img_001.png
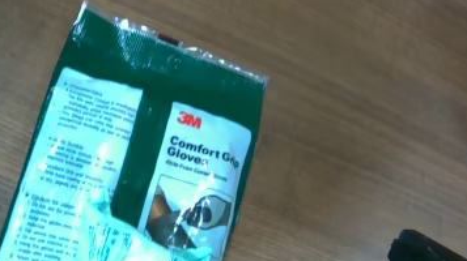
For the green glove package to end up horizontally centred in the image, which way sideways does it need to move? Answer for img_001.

right

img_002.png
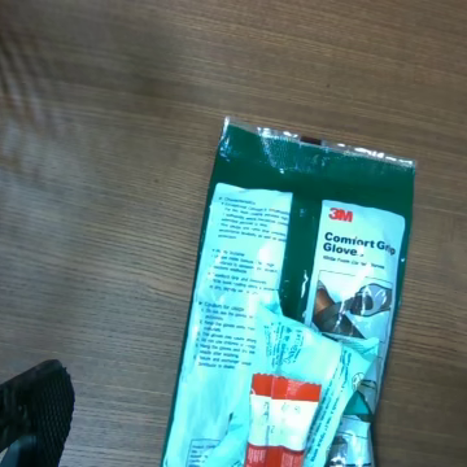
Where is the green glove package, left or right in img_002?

right

